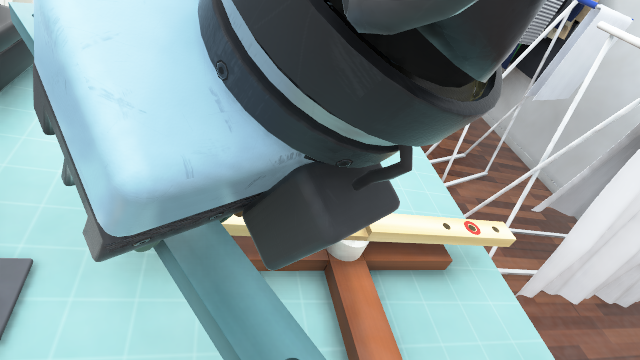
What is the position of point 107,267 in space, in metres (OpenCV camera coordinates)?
(-0.192, 0.079, 0.326)

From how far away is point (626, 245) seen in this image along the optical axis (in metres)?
1.415

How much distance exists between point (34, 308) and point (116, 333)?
65 millimetres

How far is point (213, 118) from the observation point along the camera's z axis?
7.0 centimetres

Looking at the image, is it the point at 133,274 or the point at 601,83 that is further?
the point at 601,83

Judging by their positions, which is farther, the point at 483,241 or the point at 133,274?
the point at 483,241

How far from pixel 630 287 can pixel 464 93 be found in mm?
2200

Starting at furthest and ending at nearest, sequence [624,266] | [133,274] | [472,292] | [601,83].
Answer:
[601,83]
[624,266]
[472,292]
[133,274]

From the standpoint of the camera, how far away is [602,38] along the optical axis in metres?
1.668

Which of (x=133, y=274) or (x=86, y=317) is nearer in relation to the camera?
(x=86, y=317)

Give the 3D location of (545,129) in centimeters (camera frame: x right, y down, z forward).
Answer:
(169.9, -38.1, 272.6)

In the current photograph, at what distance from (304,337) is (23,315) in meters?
0.253

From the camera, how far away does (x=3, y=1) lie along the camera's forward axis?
0.545 m

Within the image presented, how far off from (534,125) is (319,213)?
3.231 meters

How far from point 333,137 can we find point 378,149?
1.3cm

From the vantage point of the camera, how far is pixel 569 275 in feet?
4.964

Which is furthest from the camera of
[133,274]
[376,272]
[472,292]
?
[472,292]

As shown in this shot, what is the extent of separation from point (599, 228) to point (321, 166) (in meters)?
1.529

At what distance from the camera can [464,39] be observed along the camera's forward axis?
50mm

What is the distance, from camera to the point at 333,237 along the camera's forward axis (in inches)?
3.41

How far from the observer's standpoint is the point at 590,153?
7.869ft

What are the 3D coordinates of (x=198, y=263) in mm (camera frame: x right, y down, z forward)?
(-57, 39, 168)

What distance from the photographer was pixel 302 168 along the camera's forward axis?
3.51 inches
